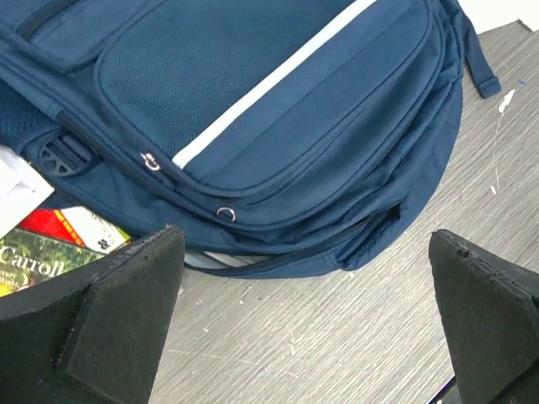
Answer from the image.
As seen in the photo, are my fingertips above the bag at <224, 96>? No.
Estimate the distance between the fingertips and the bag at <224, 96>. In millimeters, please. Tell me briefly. Estimated at 160 mm.
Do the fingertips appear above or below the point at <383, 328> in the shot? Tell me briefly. The fingertips appear above the point at <383, 328> in the shot.
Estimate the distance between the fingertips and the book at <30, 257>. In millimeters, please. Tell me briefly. Estimated at 235 mm.
